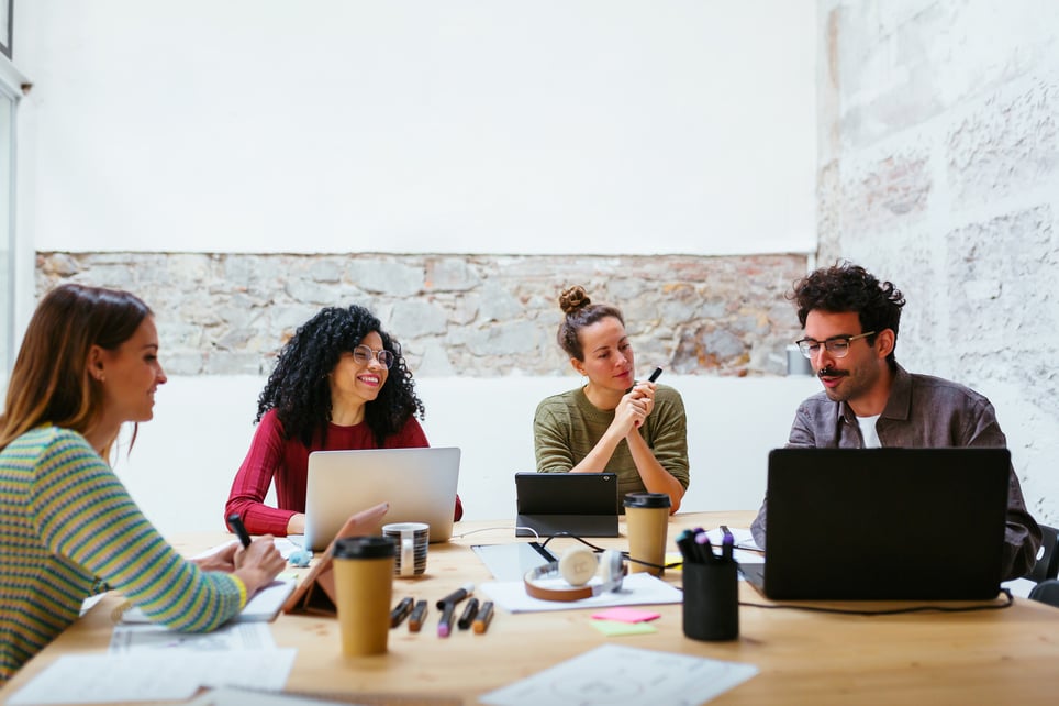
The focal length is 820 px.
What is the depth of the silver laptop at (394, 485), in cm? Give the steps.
Edge pixels: (305, 508), (461, 503)
Real span across the view ≈ 35.0 cm
Apparent span = √((461 − 305)² + (508 − 503)²) = 156 px
Distance = focal length × real span ÷ apparent span = 820 × 35.0 ÷ 156 = 184.0 cm
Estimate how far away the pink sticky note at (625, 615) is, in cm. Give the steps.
Edge pixels: (595, 612), (659, 618)
Real span across the view ≈ 10.2 cm
Apparent span = √((659 − 595)² + (618 − 612)²) = 64 px
Distance = focal length × real span ÷ apparent span = 820 × 10.2 ÷ 64 = 130.7 cm
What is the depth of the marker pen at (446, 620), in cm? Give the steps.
Edge pixels: (450, 603), (442, 638)
Real span across the view ≈ 5.6 cm
Apparent span = √((450 − 442)² + (638 − 603)²) = 36 px
Distance = focal length × real span ÷ apparent span = 820 × 5.6 ÷ 36 = 127.6 cm
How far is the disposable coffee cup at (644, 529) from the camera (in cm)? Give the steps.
Edge pixels: (652, 493), (652, 575)
Real span across the view ≈ 16.3 cm
Apparent span = 575 − 493 = 82 px
Distance = focal length × real span ÷ apparent span = 820 × 16.3 ÷ 82 = 163.0 cm
